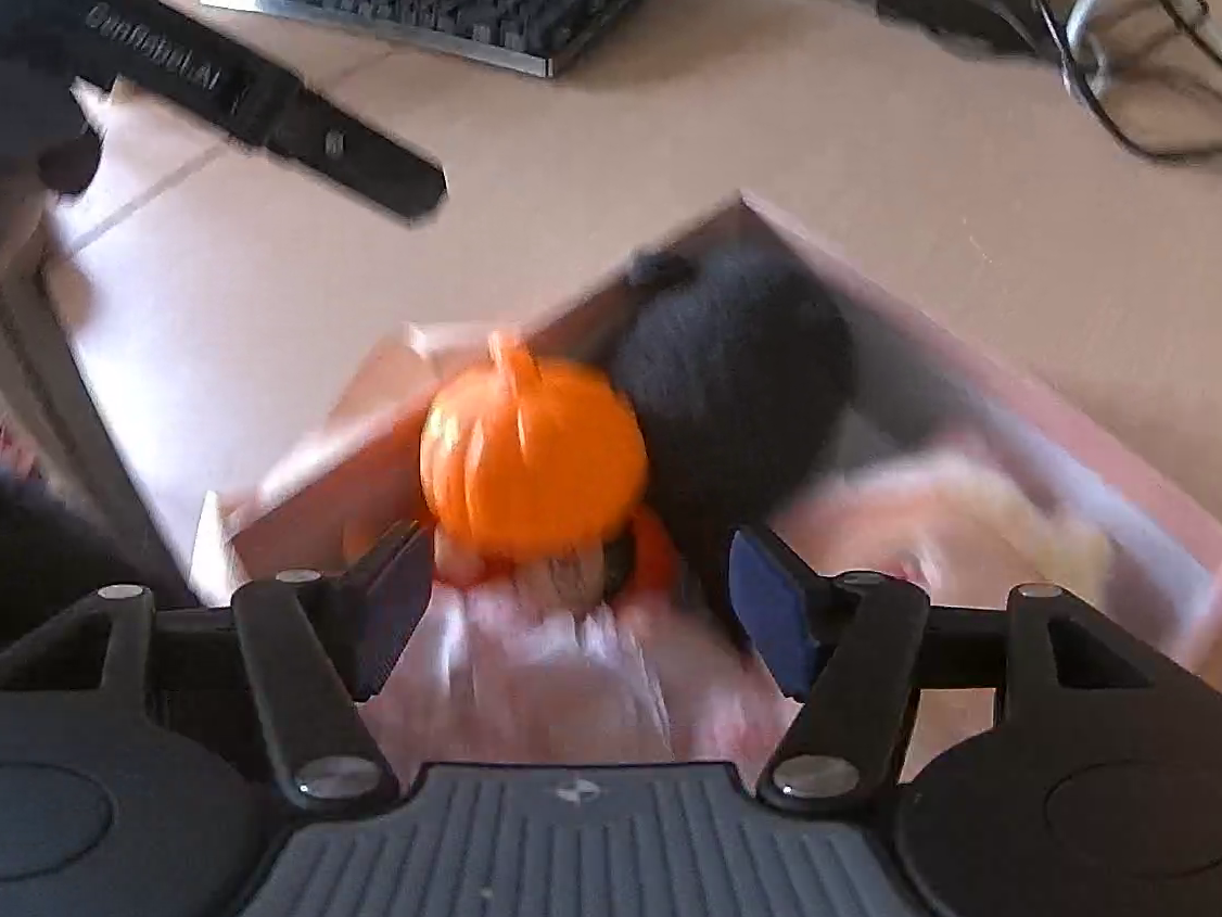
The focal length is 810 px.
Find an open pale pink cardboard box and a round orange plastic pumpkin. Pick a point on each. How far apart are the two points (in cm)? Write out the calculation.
Open pale pink cardboard box: pixel (1002, 398), depth ~ 19.6 cm
Round orange plastic pumpkin: pixel (532, 458), depth ~ 18.1 cm
Offset in the image plane ~ 12.4 cm
Depth offset = 19.6 - 18.1 = 1.5 cm
Straight-line distance = sqrt(offset in the image plane**2 + depth offset**2) = sqrt(12.4**2 + 1.5**2) = 12.5 cm
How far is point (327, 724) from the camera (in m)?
0.06
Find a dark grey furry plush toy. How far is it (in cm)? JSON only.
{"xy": [730, 366], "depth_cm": 21.1}
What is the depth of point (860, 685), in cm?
7.0
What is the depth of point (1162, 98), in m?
0.37
